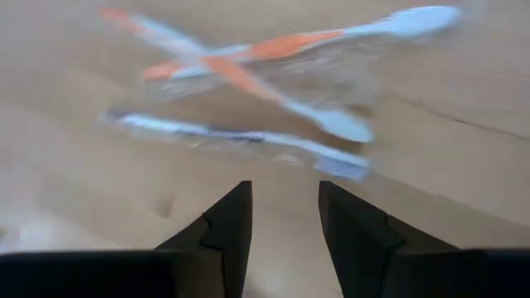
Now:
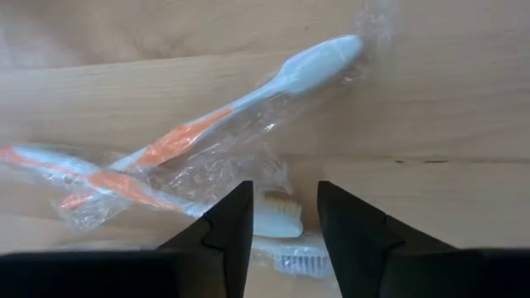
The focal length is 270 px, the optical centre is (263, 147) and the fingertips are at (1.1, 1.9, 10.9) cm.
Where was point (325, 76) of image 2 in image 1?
[422, 32]
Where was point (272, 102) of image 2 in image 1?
[375, 39]
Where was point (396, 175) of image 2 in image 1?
[433, 124]
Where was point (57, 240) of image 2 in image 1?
[121, 104]
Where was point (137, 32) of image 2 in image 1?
out of view
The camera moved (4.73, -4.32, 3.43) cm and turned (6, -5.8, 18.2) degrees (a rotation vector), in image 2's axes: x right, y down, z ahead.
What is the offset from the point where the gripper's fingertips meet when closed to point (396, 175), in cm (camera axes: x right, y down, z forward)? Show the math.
In image 1: (433, 124)
Lens distortion: small
Corrected for the turn = (433, 124) rotated by (-6, 5.8, -18.2) degrees = (458, 92)
Shift in y = 92 - 175 = -83 px
Pixels from centre = 92 - 147 = -55 px
Depth = (focal length × move down - pixels from centre × move ahead) / shift = (270 × (-4.32) - (-55) × 3.43) / (-83) = (-1166.4 - (-188.65)) / (-83) = -977.75 / (-83) = 11.8 cm
Right of the camera = (x - centre x) × depth / focal length = (396 - 263) × 11.8 / 270 = 5.8 cm
Down from the camera = (y - centre y) × depth / focal length = (175 - 147) × 11.8 / 270 = 1.2 cm
Offset = (right, down, depth) - fingertips = (5.8, 1.2, 11.8) - (1.1, 1.9, 10.9) = (4.7, -0.7, 0.9) cm
Between the fingers? maybe
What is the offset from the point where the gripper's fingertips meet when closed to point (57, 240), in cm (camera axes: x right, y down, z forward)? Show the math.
In image 1: (121, 104)
Lens distortion: small
Corrected for the turn = (121, 104) rotated by (-6, 5.8, -18.2) degrees = (153, 173)
Shift in x = 153 - 57 = 96 px
Pixels from centre = 153 - 263 = -110 px
Depth = (focal length × move right - pixels from centre × move ahead) / shift = (270 × 4.73 - (-110) × 3.43) / 96 = (1277.1 - (-377.3)) / 96 = 1654.4 / 96 = 17.2 cm
Right of the camera ≈ -13.3 cm
Down from the camera ≈ 6.1 cm
Offset = (right, down, depth) - fingertips = (-13.3, 6.1, 17.2) - (1.1, 1.9, 10.9) = (-14.4, 4.2, 6.3) cm
Between the fingers? no
